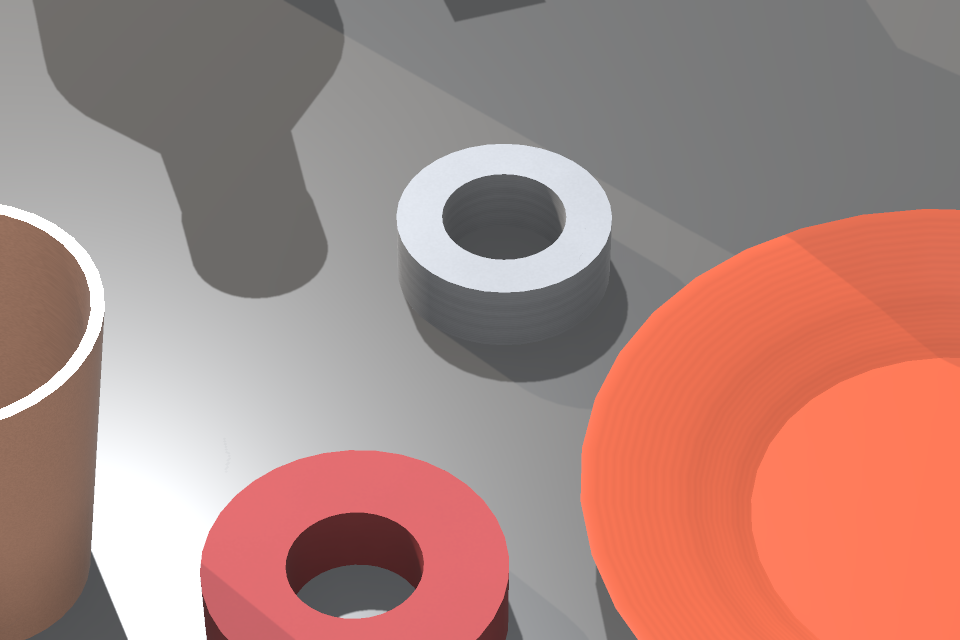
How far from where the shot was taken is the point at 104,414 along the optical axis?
776 mm

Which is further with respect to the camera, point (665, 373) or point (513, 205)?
point (513, 205)

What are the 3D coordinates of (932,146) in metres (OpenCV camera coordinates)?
(0.123, -0.047, 0.846)

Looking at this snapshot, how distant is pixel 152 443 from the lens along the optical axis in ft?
2.52

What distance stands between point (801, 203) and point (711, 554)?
0.13 metres

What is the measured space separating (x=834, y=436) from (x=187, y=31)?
0.764ft

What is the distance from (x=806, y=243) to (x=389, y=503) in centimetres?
13.9

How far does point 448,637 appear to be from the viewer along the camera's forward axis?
70.2 centimetres

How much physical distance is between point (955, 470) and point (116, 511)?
0.20 metres

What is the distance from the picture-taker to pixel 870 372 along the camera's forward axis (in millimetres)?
781

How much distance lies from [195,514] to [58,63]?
174mm

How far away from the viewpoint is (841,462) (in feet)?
2.49

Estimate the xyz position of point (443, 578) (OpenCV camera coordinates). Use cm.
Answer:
(-0.8, 5.9, 71.4)

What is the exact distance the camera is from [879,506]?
0.75 metres

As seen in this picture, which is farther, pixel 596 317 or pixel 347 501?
pixel 596 317

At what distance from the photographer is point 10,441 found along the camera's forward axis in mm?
665

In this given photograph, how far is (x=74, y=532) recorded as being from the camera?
2.335ft

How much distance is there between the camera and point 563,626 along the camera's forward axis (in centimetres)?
72.9

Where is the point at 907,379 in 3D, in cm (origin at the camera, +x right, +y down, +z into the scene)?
(10.7, 1.5, 77.9)

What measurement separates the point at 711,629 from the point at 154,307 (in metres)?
0.18

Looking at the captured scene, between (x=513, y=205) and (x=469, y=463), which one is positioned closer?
(x=469, y=463)
